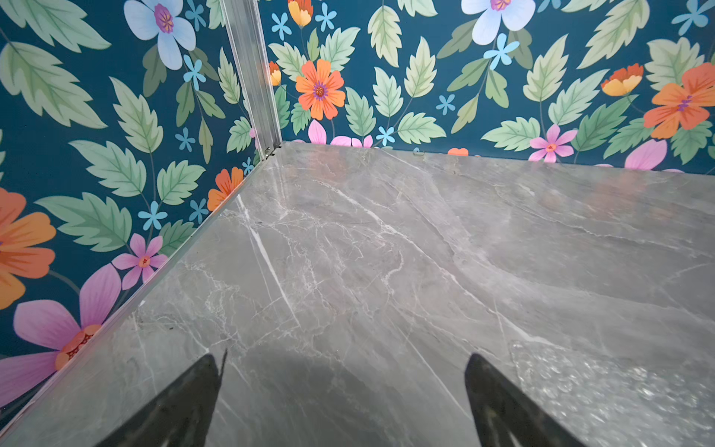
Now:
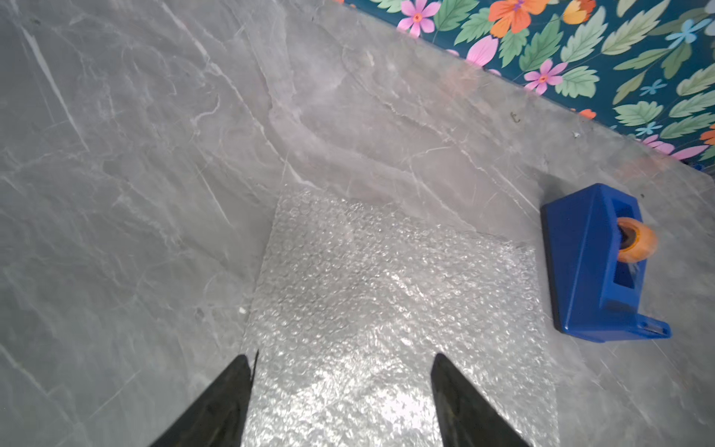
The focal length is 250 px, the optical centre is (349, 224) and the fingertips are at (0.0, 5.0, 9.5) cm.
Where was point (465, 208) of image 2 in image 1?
out of view
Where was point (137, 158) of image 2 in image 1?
[342, 329]
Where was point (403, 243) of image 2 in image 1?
out of view
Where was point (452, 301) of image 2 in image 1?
out of view
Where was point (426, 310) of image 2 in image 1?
out of view
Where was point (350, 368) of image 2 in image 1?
out of view
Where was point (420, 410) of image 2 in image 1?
out of view
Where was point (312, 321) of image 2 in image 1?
out of view
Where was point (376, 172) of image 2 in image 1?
[626, 313]
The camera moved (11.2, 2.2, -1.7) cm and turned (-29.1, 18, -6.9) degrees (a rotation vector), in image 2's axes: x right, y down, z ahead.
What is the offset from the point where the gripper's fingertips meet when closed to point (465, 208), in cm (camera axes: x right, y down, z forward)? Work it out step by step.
Match in image 1: out of view, so can't triangulate
Depth: about 29.6 cm
Right of the camera: about 13.7 cm
Down from the camera: about -1.7 cm
From the fingertips = (right, down, depth) - fingertips = (13.7, -1.7, 29.6) - (0.0, 5.0, 9.5) = (13.7, -6.7, 20.1) cm
Is that point where the fingertips would close? no
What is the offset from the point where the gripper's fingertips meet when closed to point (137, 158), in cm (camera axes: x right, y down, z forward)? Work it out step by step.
Match in image 1: (342, 329)
Lens distortion: small
With the camera's turn undone = (342, 329) rotated by (29.1, -18, 6.9) degrees = (257, 191)
Shift in x = 257 - 137 = 120 px
Pixels from centre = 257 - 349 = -92 px
Depth = (focal length * move right - pixels from centre * move ahead) / shift = (250 * 11.2 - (-92) * (-1.7)) / 120 = (2800 - 156.4) / 120 = 2643.6 / 120 = 22.0 cm
Right of the camera: about -18.7 cm
Down from the camera: about -5.4 cm
From the fingertips = (right, down, depth) - fingertips = (-18.7, -5.4, 22.0) - (0.0, 5.0, 9.5) = (-18.7, -10.4, 12.5) cm
Is that point where the fingertips would close? no
